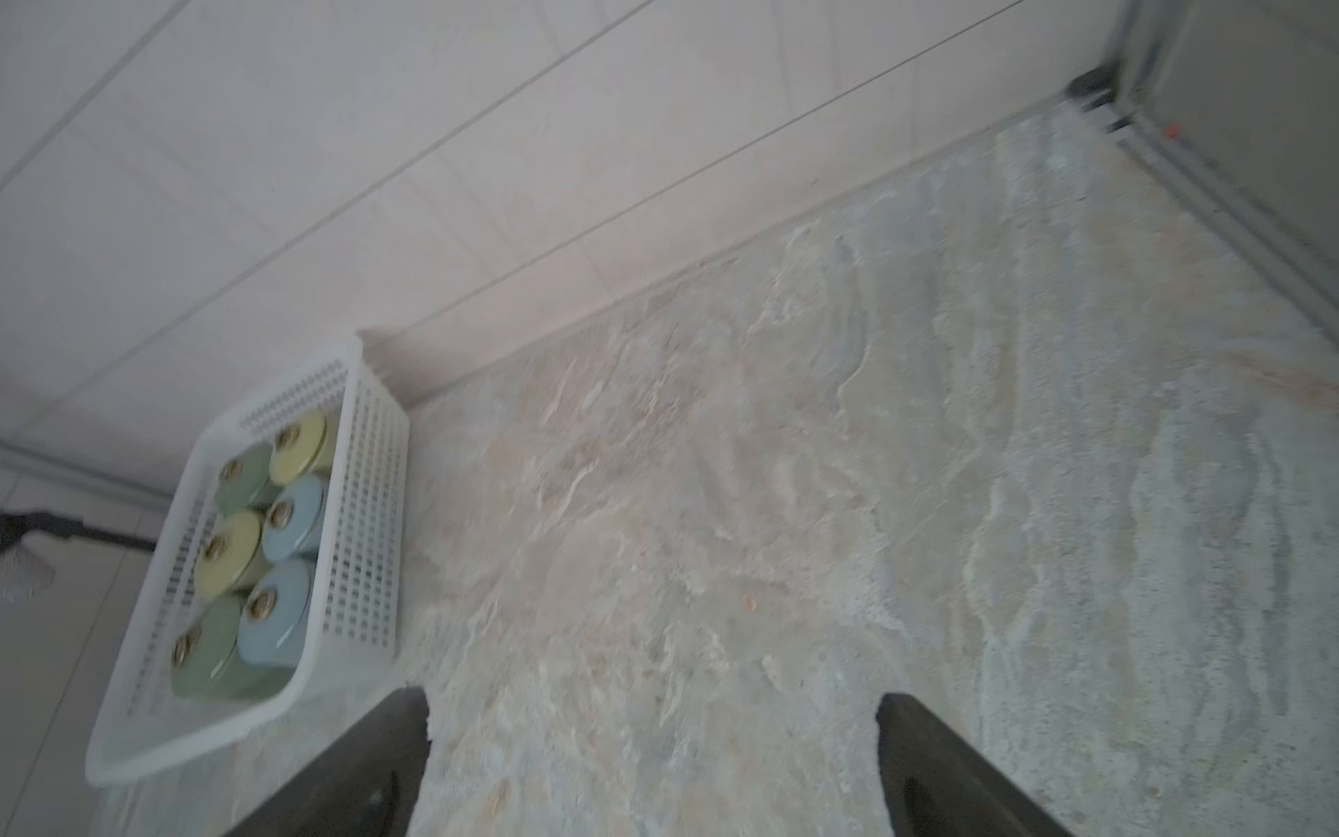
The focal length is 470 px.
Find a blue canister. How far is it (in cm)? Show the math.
Position in the image: (295, 518)
Edges: (287, 559), (301, 476)
Apparent size = sqrt((301 - 287)^2 + (559 - 476)^2) = 84 px
True size ≈ 7.5 cm
Distance = focal length * true size / apparent size = 470 * 7.5 / 84 = 42.0 cm
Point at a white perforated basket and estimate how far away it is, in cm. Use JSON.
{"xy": [155, 730], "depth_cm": 44.6}
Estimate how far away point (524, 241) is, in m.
0.461
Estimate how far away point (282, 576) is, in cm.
40.5
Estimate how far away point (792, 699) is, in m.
0.293
